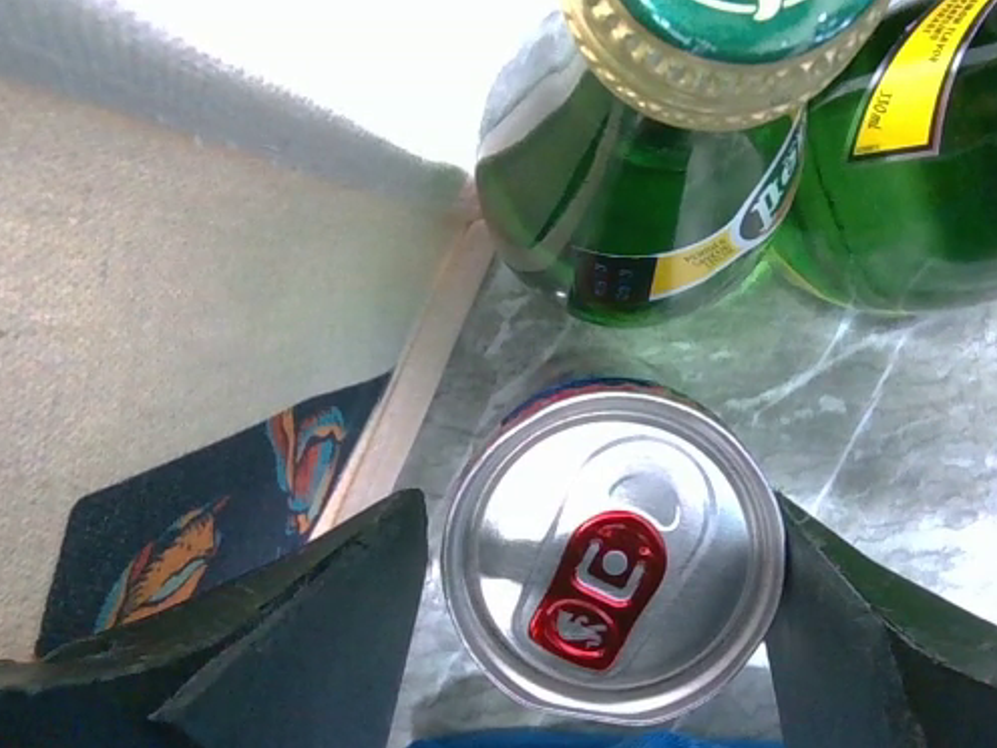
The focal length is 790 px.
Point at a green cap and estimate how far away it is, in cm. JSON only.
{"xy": [722, 31], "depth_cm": 5.8}
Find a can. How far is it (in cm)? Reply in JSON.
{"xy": [614, 549], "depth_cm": 11.8}
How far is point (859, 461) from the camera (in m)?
0.255
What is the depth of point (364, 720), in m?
0.115
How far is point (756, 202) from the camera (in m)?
0.118
